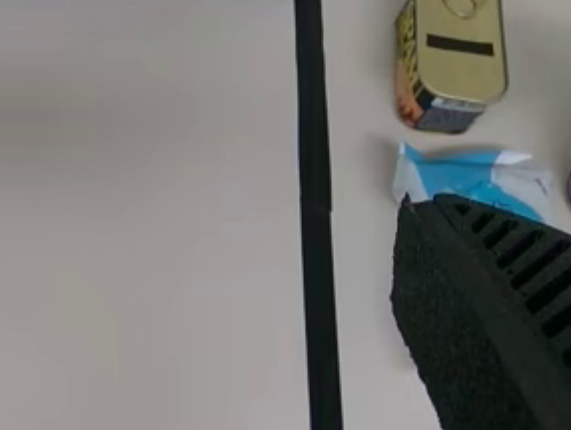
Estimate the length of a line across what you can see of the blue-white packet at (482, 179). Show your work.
Real span ≈ 8.4 cm
Edges: (399, 167), (551, 190)
Span in pixels = √((551 − 399)² + (190 − 167)²) = 154 px
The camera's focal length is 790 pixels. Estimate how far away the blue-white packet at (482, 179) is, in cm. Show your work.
Depth = focal length × real span / span in pixels = 790 × 8.4 / 154 = 43.1 cm
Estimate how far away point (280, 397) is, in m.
0.42
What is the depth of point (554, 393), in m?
0.07
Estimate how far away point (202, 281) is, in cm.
44.8
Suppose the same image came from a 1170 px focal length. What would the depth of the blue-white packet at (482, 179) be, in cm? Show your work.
Depth = focal length × real span / span in pixels = 1170 × 8.4 / 154 = 63.8 cm
